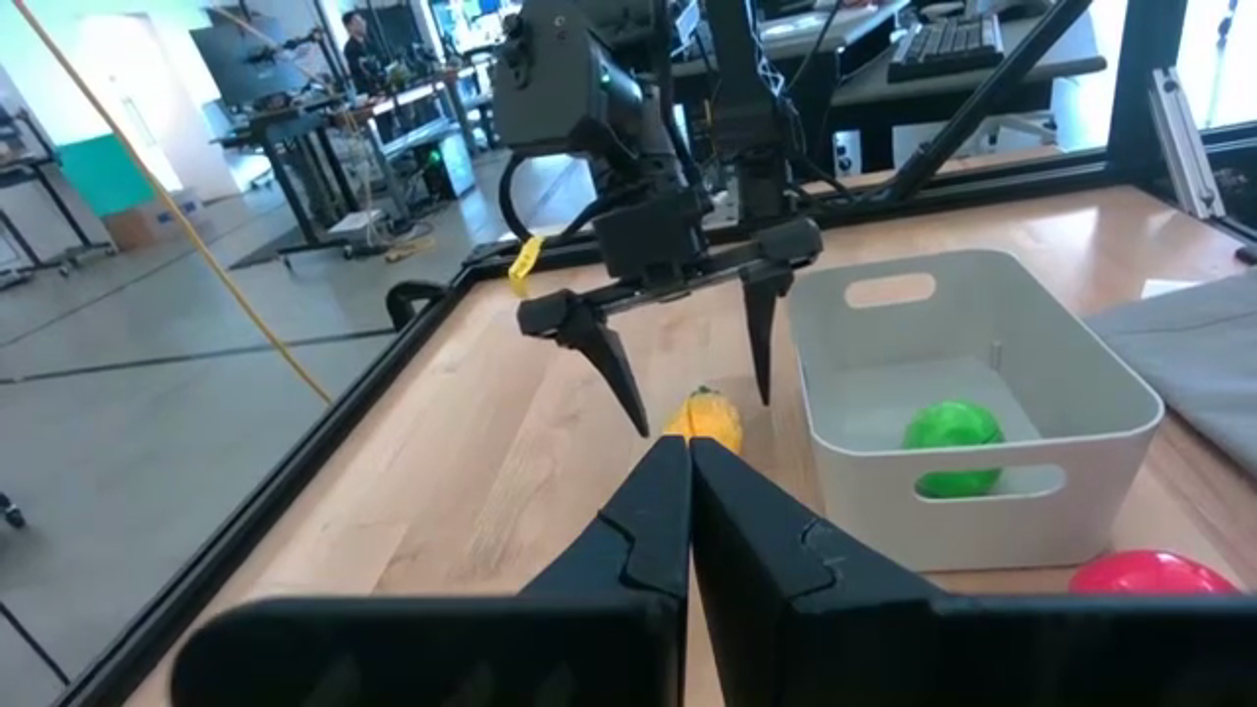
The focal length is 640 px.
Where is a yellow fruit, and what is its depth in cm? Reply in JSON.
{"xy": [704, 419], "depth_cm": 37.4}
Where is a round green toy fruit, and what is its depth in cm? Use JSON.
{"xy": [953, 423], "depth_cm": 31.5}
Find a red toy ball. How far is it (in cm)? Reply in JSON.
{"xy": [1142, 570], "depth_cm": 23.4}
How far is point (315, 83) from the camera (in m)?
3.82
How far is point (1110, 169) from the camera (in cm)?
64.1
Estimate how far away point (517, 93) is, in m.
0.31
